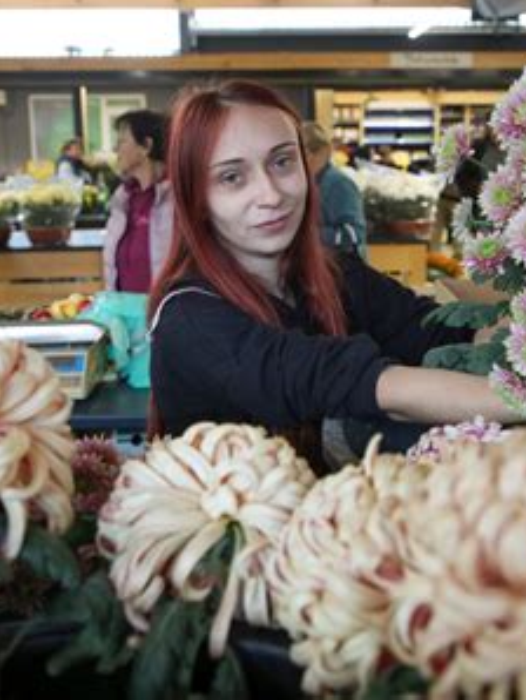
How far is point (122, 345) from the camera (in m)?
2.717
